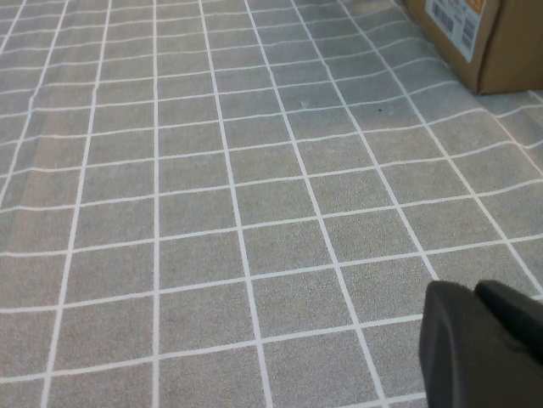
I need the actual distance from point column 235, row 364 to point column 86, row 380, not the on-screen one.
approx 6.7 centimetres

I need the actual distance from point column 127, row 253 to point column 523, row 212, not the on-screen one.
approx 22.7 centimetres

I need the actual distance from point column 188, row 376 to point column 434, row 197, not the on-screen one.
approx 17.8 centimetres

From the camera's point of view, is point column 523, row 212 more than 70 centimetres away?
no

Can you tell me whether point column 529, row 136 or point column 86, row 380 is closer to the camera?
Point column 86, row 380 is the nearer one.

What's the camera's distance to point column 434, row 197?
Close to 31.2 centimetres.

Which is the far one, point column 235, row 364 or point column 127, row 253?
The more distant is point column 127, row 253.

